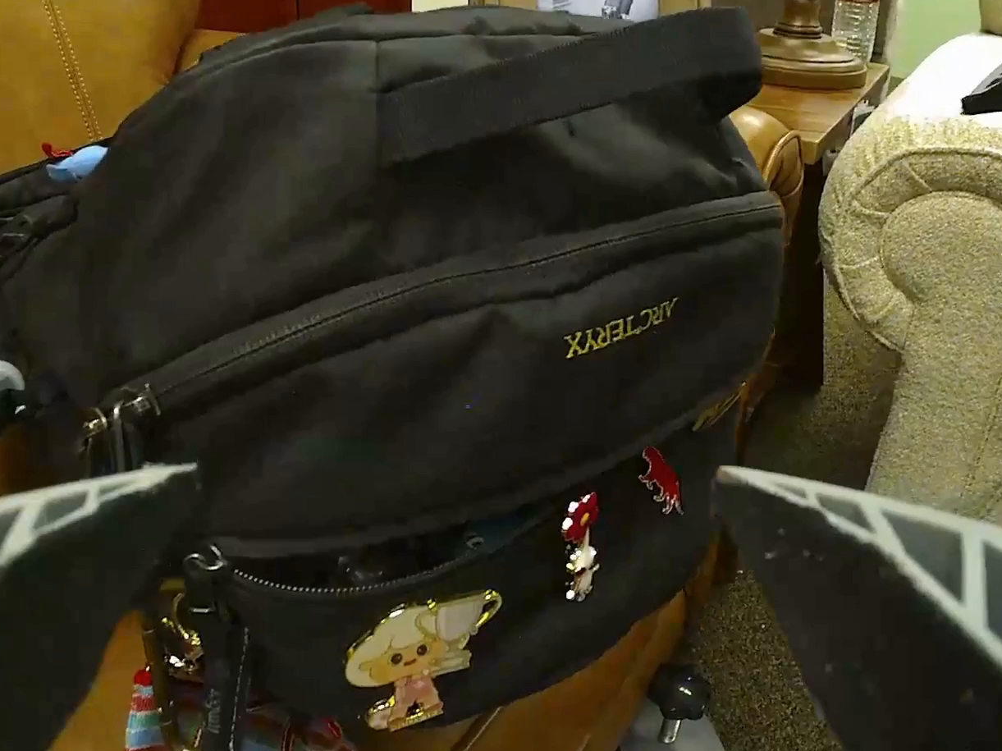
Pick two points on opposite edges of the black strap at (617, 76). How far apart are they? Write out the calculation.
Physical size ≈ 11.3 cm
Opposite edges: (378, 110), (760, 57)
Size in the image = √((760 - 378)² + (110 - 57)²) = 386 px
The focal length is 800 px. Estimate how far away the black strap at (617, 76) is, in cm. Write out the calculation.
Distance = focal length × physical size / size in the image = 800 × 11.3 / 386 = 23.4 cm
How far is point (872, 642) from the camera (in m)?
0.077
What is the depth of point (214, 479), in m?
0.216
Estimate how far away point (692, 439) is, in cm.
30.4
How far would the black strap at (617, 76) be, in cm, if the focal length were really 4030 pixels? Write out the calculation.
Distance = focal length × physical size / size in the image = 4030 × 11.3 / 386 = 118.0 cm
